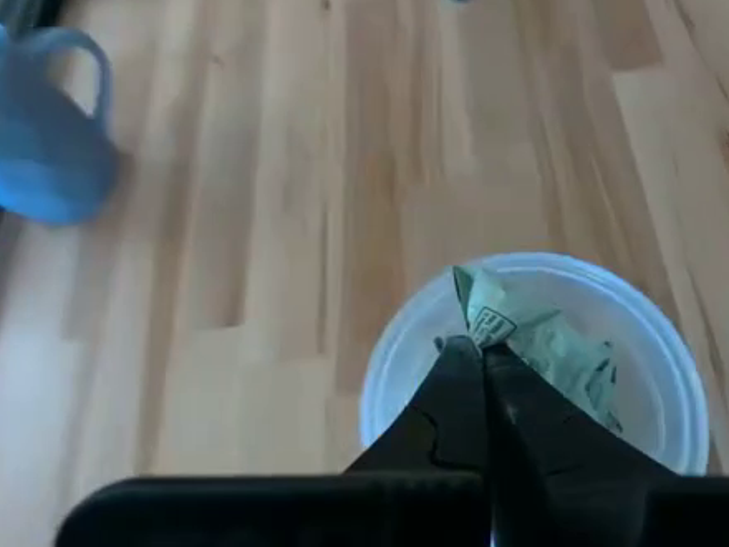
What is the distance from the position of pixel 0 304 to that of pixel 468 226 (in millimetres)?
291

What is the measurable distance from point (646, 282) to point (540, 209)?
67 millimetres

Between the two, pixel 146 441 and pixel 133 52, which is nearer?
pixel 146 441

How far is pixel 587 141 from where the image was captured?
29.1 cm

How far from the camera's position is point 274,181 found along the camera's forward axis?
0.343 meters

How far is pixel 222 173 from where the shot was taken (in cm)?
35.7

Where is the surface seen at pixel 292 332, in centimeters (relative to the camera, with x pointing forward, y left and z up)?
(29.4, 3.7, -3.1)

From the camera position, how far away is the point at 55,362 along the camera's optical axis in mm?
330

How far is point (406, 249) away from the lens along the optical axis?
0.970 feet

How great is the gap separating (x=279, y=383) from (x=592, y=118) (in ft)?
0.750

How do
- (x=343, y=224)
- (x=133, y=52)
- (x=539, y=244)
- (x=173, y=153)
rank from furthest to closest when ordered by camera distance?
(x=133, y=52) → (x=173, y=153) → (x=343, y=224) → (x=539, y=244)

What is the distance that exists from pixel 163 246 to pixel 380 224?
137 millimetres

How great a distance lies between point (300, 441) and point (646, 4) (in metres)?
0.334

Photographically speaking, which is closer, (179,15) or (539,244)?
(539,244)

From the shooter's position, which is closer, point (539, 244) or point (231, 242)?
point (539, 244)

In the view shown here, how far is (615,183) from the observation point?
0.904ft

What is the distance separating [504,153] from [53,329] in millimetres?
284

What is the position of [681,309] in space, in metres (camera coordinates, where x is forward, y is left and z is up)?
(0.239, -0.151, -0.017)

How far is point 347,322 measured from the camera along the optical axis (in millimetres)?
287

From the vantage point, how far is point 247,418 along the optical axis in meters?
0.281

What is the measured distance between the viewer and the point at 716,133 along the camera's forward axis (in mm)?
270

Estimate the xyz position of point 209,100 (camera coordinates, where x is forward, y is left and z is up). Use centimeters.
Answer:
(39.1, 10.6, 12.1)

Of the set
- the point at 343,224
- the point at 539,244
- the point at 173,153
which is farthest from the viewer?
the point at 173,153
